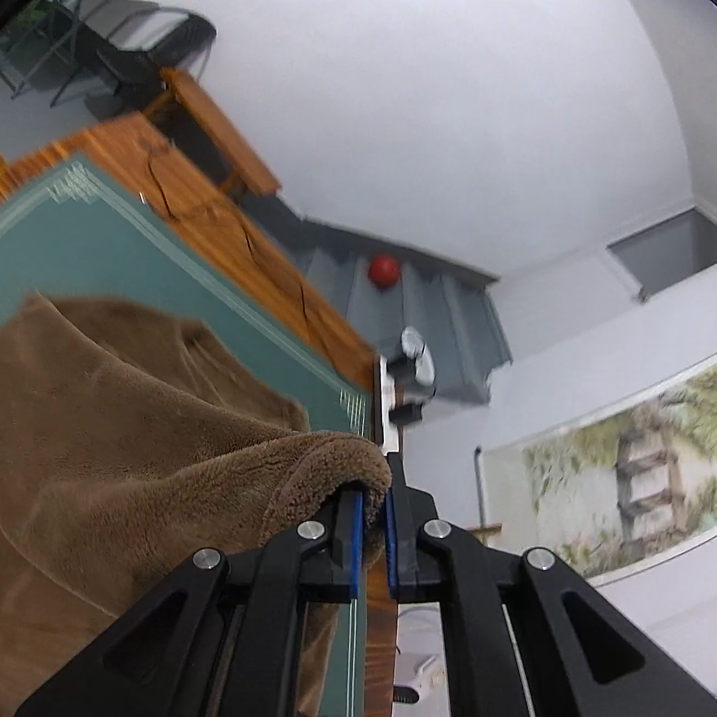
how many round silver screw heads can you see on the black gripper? four of them
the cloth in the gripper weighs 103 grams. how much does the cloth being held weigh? it weighs 103 grams.
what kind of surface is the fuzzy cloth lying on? it's on a table with a green top and a wooden border.
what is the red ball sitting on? on the grey stairs
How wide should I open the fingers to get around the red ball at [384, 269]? approximately 8.2 inches
